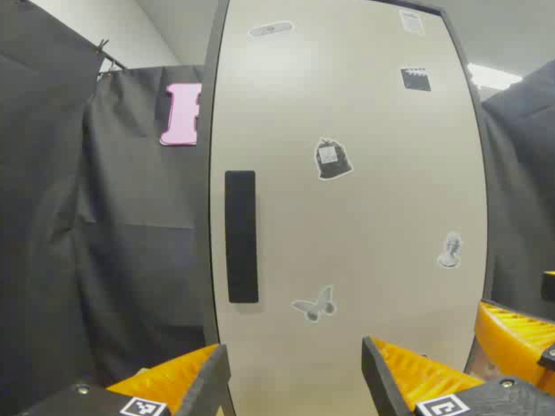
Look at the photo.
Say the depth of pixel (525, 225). Somewhere near 0.75 metres.
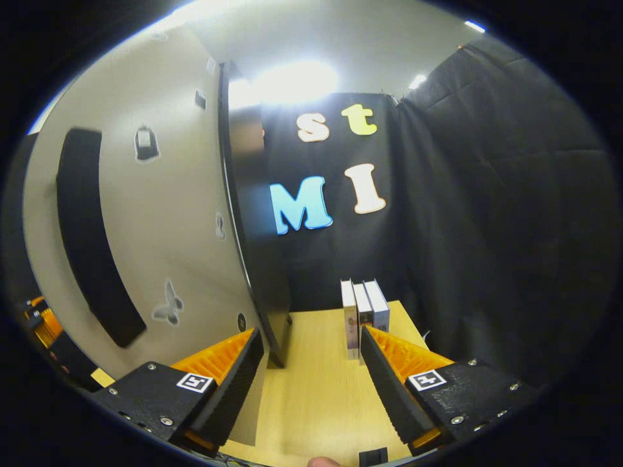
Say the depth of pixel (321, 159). Somewhere near 1.02 metres.
